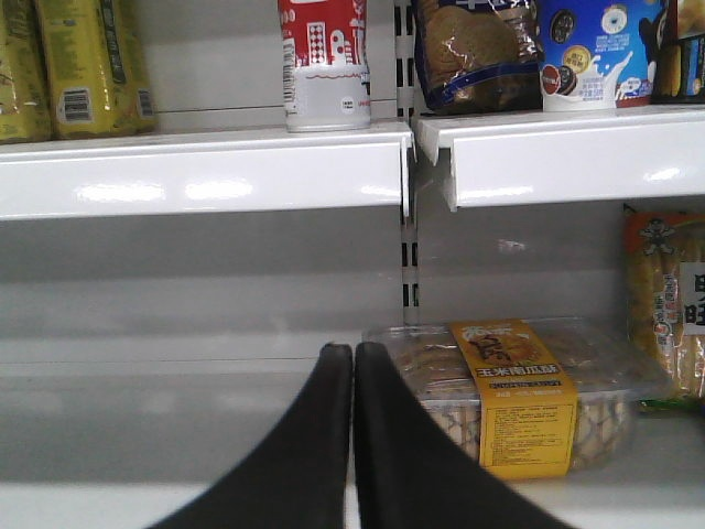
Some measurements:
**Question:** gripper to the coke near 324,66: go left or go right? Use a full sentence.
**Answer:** To bring the tool in line with the coke near 324,66, nudge it left.

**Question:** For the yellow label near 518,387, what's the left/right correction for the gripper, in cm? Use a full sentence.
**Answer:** The horizontal offset in the image from the tool tip to the yellow label near 518,387 is 13.1 cm to the right.

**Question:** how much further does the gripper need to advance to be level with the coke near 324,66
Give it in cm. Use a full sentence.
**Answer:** Looking down the gripper's axis, the fingertips are behind the coke near 324,66 by 22.6 cm.

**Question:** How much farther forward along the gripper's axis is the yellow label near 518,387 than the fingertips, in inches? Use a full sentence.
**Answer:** Projected onto the approach axis, the distance from the fingertips to the yellow label near 518,387 comes to 10.1 in.

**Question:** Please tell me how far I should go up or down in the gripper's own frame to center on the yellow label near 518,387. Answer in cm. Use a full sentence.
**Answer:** The up/down offset of the yellow label near 518,387 from the tool axis, in the gripper's own frame, is 18.5 cm down.

